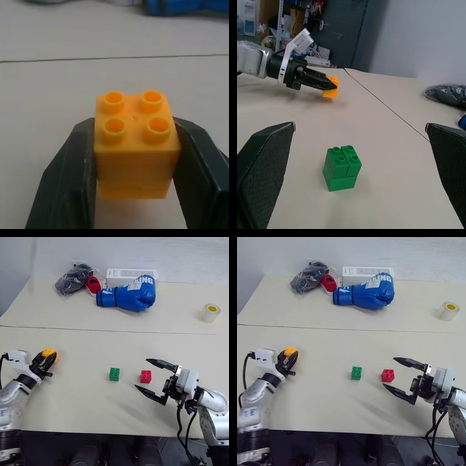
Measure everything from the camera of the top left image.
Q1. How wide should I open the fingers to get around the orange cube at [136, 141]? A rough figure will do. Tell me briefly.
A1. The real-world width of the orange cube at [136, 141] is close to 30 mm.

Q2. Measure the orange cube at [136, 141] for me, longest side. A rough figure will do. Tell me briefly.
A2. In real life, the orange cube at [136, 141] is about 44 mm long.

